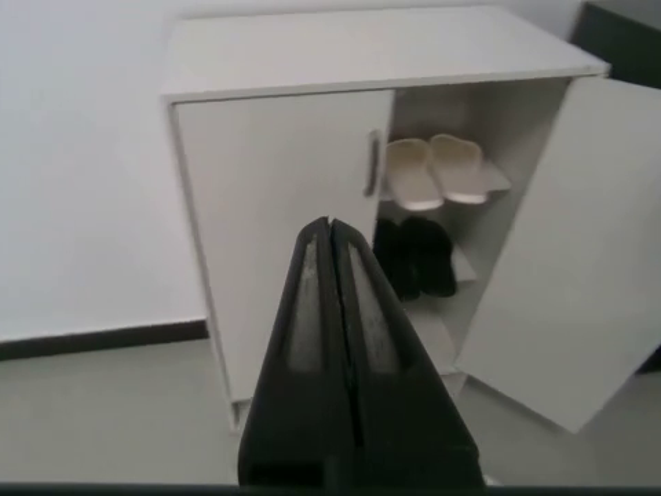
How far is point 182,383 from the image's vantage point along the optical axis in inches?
38.50

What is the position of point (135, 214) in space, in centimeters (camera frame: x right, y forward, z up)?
(-35.5, 80.3, 6.2)

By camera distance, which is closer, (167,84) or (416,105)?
(167,84)

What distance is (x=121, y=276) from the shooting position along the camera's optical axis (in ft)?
2.93

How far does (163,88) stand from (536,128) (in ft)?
1.52

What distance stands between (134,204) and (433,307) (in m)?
0.64

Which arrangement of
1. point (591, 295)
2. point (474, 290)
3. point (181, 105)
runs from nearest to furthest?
point (181, 105), point (591, 295), point (474, 290)

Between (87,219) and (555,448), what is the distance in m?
1.02

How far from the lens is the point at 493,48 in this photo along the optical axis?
21.19 inches

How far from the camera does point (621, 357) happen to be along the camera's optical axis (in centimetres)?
69.8

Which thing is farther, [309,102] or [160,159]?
[160,159]

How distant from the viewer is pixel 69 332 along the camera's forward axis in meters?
0.97

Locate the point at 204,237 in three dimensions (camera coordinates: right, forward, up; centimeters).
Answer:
(-15.2, 53.8, 1.3)

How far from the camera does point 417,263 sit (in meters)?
0.81

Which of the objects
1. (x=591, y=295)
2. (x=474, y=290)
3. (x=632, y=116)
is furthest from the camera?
(x=474, y=290)

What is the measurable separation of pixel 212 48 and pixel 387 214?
483 mm

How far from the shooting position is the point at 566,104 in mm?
543

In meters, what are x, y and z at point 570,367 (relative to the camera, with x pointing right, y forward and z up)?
(0.380, 0.754, -0.190)

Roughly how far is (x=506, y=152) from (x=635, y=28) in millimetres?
222

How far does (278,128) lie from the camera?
0.47 meters

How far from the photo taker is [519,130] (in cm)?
65.1

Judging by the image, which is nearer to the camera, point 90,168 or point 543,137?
point 543,137

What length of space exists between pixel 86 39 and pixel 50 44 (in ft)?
0.16
